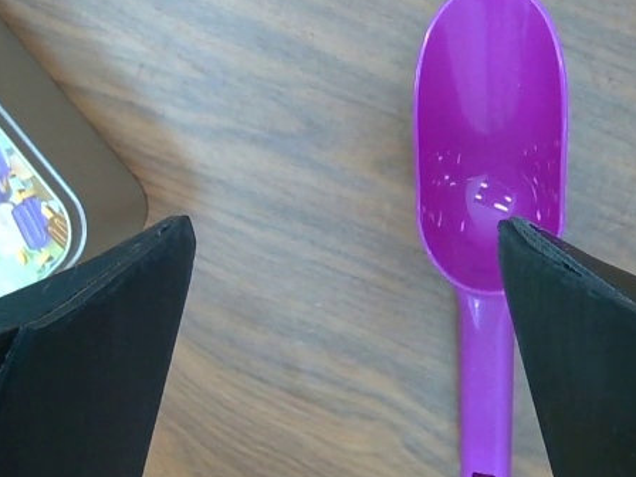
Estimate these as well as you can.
**The purple plastic scoop near <489, 108> — how far ahead of the fingertips along the approach axis? In cm, please. Roughly is fine. Number only.**
8

**Quick one: lateral offset from the jaws to the purple plastic scoop near <489, 108>? In cm, please. Roughly is fine.**
6 to the right

